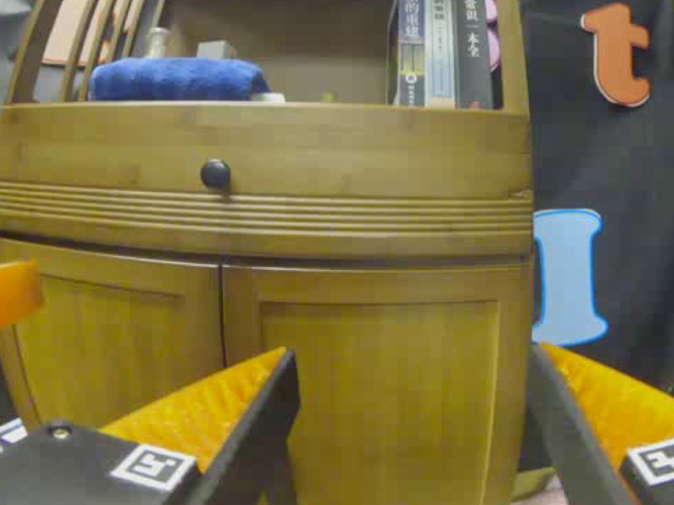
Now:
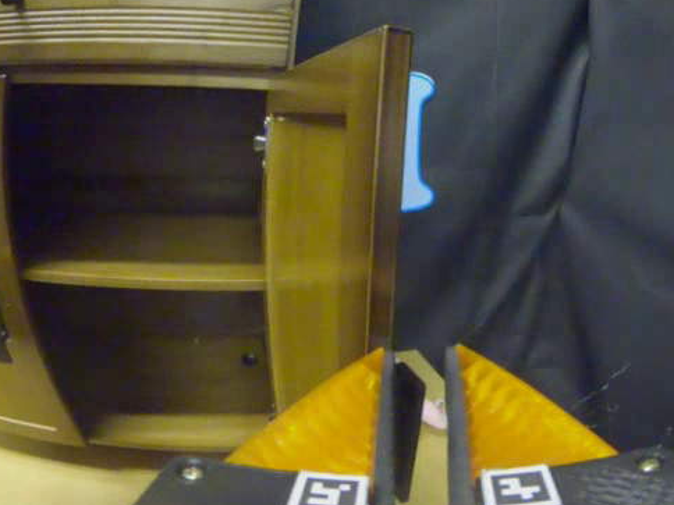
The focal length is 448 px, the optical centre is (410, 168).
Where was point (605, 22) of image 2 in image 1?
out of view
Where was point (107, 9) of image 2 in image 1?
[336, 197]
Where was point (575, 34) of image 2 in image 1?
out of view
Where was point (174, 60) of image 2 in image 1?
[424, 255]
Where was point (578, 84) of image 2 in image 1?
out of view
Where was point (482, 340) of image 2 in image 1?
hidden
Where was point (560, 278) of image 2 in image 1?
out of view
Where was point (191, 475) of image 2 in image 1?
on the gripper
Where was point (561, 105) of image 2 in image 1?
out of view
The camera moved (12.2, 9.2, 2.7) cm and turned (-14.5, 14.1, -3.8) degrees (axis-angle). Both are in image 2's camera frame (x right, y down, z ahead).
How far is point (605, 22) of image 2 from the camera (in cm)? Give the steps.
In image 1: out of view, so can't triangulate
Depth: about 97.2 cm
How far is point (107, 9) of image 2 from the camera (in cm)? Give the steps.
In image 1: (336, 197)
Lens distortion: too large to triangulate
Depth: about 31.4 cm
